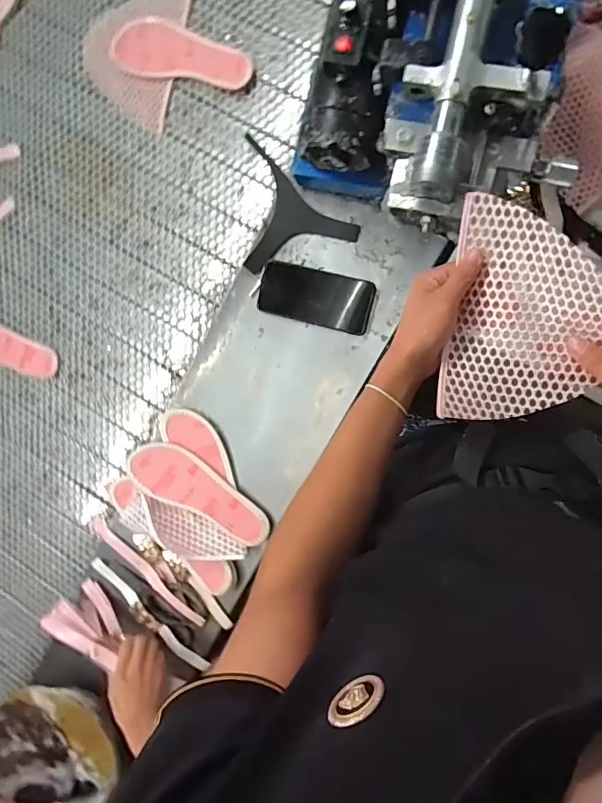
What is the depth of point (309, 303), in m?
0.671
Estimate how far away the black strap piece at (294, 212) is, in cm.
66.8
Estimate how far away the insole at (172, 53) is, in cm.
70.4
